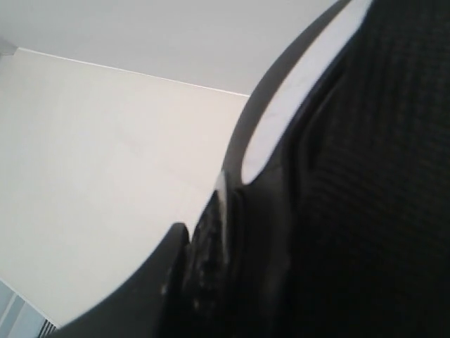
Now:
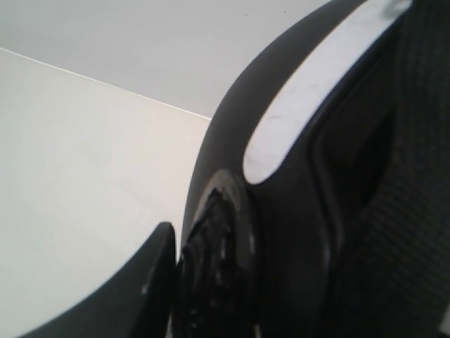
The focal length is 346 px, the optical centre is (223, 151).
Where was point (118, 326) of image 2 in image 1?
on the gripper
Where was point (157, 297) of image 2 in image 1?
on the gripper
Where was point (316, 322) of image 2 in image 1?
on the gripper
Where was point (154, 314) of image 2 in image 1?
on the gripper
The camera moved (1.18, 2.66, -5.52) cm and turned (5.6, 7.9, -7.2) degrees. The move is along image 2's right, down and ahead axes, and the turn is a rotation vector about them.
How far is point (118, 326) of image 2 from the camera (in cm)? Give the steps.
Match in image 1: it moves with the camera, so can't triangulate
Estimated depth ≈ 6.0 cm
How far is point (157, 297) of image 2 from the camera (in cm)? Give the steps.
Match in image 1: it moves with the camera, so can't triangulate
Estimated depth ≈ 7.1 cm
